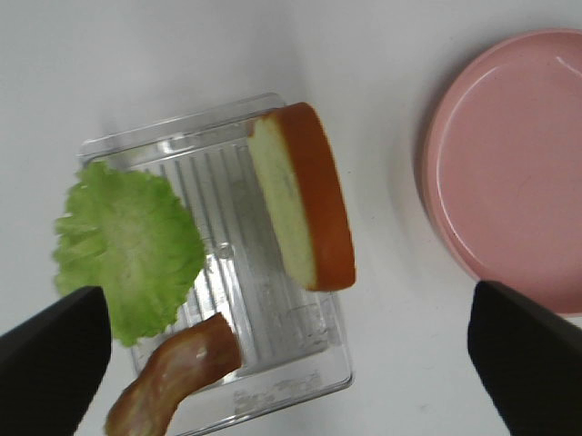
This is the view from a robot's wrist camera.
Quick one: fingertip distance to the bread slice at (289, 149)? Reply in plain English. Measured at the fingertips, my distance to the bread slice is 106 millimeters.
